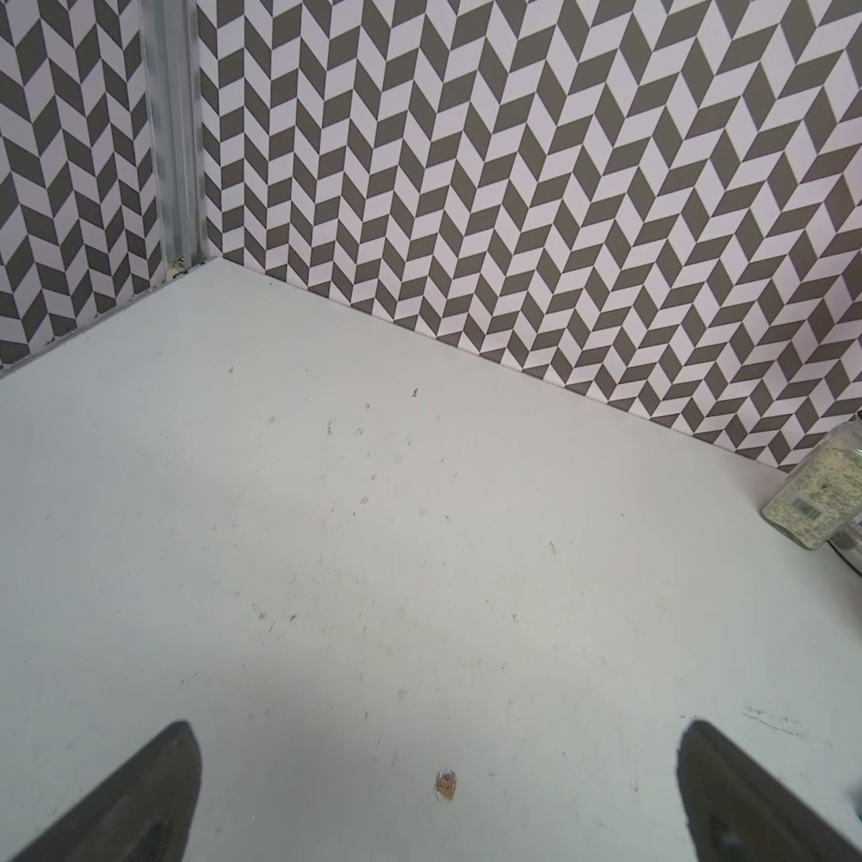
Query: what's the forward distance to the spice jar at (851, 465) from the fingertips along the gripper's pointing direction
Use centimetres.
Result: 26.7
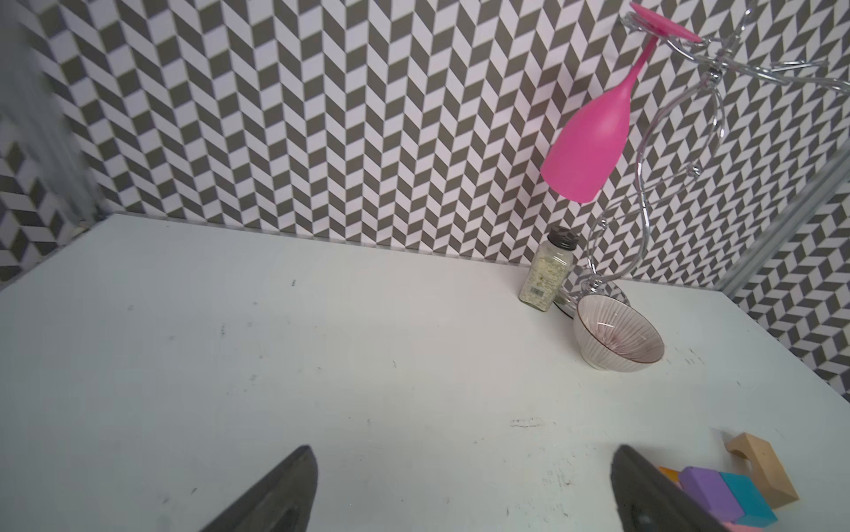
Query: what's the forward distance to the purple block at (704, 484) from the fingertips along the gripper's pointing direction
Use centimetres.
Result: 8.0
